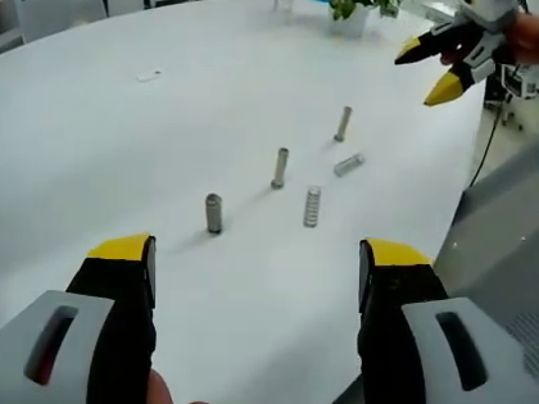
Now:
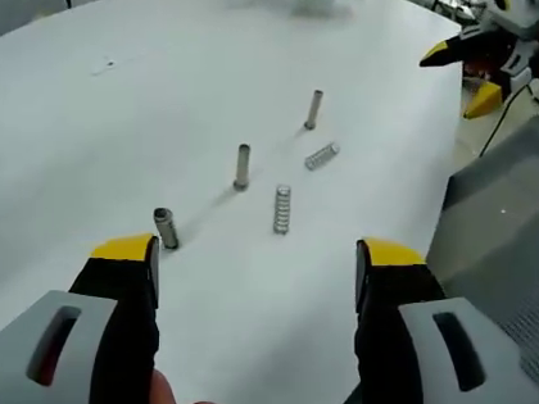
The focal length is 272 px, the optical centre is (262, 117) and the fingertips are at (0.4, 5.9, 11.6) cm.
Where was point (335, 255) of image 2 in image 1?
[351, 255]
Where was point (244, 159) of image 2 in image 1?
[282, 161]
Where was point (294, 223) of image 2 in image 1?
[323, 221]
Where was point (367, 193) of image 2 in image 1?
[387, 199]
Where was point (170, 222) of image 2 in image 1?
[218, 207]
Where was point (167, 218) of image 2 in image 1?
[217, 203]
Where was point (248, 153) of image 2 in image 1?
[286, 156]
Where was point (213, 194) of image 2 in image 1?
[253, 190]
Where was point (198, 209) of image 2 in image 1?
[239, 202]
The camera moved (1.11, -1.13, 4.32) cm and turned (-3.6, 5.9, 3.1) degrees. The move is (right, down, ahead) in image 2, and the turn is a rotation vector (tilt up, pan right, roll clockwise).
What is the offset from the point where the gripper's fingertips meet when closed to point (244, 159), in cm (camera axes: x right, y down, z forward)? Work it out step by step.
Same point in image 1: (282, 161)
Lens distortion: small
Without the rotation = (282, 161) rotated by (3.6, -5.9, -3.1) degrees = (256, 143)
Disparity in y = 143 − 159 = -16 px
Pixels from centre = 143 − 117 = 26 px
Depth = (focal length × move down − pixels from centre × move ahead) / disparity = (272 × (-1.13) − 26 × 4.32) / (-16) = (-307.36 − 112.32) / (-16) = -419.68 / (-16) = 26.2 cm
Right of the camera = (x − centre x) × depth / focal length = (244 − 262) × 26.2 / 272 = -1.7 cm
Down from the camera = (y − centre y) × depth / focal length = (159 − 117) × 26.2 / 272 = 4.0 cm
Offset = (right, down, depth) − fingertips = (-1.7, 4.0, 26.2) − (0.4, 5.9, 11.6) = (-2.1, -1.9, 14.6) cm
Between the fingers? no
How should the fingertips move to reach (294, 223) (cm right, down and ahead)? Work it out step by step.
Same point in image 1: (323, 221)
Lens distortion: small
Without the rotation = (323, 221) rotated by (3.6, -5.9, -3.1) degrees = (298, 198)
Disparity in y = 198 − 223 = -25 px
Pixels from centre = 198 − 117 = 81 px
Depth = (focal length × move down − pixels from centre × move ahead) / disparity = (272 × (-1.13) − 81 × 4.32) / (-25) = (-307.36 − 349.92) / (-25) = -657.28 / (-25) = 26.3 cm
Right of the camera ≈ 3.3 cm
Down from the camera ≈ 11.0 cm
Offset = (right, down, depth) − fingertips = (3.3, 11.0, 26.3) − (0.4, 5.9, 11.6) = (2.9, 5.1, 14.7) cm
Between the fingers? no
